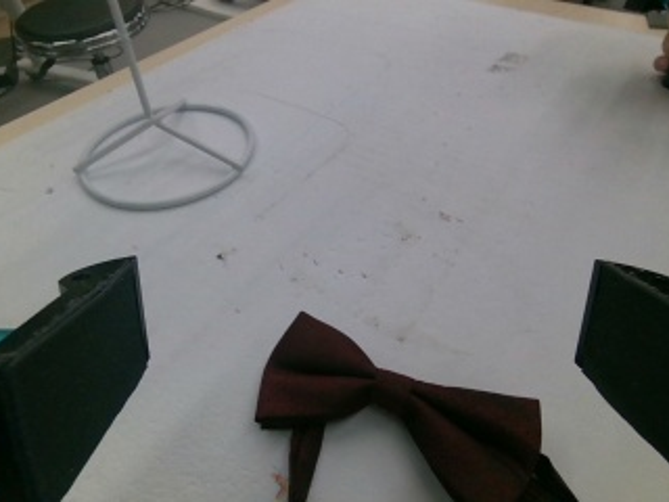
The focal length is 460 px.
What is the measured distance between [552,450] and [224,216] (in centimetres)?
22.7

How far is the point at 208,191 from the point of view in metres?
0.317

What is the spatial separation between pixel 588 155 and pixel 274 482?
0.314 meters

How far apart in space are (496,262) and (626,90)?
0.259 metres

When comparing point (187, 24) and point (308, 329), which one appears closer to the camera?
point (308, 329)

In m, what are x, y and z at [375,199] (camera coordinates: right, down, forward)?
(0.027, -0.035, 0.313)

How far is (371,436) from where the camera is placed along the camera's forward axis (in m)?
0.203

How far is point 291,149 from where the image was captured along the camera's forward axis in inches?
13.97

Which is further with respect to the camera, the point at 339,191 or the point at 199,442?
the point at 339,191

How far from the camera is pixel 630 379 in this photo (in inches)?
3.28

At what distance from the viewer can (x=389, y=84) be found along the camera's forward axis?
423 millimetres

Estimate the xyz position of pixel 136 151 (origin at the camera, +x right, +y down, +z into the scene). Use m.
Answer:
(-0.159, -0.080, 0.358)

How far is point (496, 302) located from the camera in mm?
253

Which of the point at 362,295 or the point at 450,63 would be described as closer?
the point at 362,295

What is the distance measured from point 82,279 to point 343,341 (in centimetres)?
14.8

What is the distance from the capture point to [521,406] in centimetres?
18.9

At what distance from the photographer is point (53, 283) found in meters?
0.265
